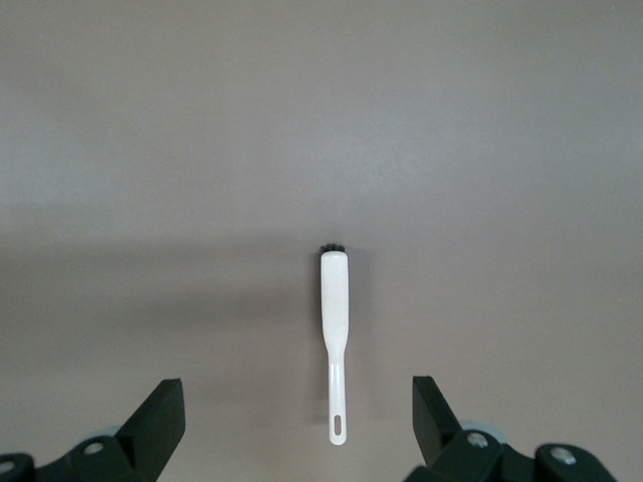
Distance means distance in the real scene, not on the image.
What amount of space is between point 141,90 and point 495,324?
0.645 m

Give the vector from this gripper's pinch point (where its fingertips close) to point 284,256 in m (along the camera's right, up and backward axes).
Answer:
(-0.049, 0.038, -0.431)

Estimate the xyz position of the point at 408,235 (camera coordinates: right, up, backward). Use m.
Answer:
(0.129, 0.011, -0.595)

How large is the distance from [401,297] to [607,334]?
1.126ft

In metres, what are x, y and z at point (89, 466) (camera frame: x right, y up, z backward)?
(-0.059, -0.056, -0.097)

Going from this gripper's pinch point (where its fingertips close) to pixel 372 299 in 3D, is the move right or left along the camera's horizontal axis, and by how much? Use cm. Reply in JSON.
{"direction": "right", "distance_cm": 8.6}

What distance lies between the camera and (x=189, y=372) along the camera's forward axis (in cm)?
61.3

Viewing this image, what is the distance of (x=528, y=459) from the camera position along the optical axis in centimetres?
10.2

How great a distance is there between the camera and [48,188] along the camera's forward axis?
575 mm

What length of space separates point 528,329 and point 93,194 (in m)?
0.706

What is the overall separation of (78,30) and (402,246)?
0.562 metres

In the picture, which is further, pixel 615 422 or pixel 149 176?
pixel 615 422

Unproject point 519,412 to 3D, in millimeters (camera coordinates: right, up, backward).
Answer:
(323, -280, -636)

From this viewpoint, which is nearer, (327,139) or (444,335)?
(327,139)

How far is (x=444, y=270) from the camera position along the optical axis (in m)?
0.603

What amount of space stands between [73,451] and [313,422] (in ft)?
1.840

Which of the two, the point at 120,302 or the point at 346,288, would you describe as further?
the point at 120,302

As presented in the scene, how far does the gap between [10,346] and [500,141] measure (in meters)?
0.819

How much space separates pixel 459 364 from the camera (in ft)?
2.042

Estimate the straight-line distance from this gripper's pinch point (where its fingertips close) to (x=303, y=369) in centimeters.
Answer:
47.5

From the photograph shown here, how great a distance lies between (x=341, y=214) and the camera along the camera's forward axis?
1.932ft

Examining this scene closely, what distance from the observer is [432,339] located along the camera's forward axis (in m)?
0.616

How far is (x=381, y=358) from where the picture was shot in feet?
2.029

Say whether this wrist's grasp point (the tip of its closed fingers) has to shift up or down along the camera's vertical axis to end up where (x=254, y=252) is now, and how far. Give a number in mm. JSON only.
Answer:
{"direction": "up", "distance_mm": 45}

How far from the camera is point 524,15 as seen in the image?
0.557m
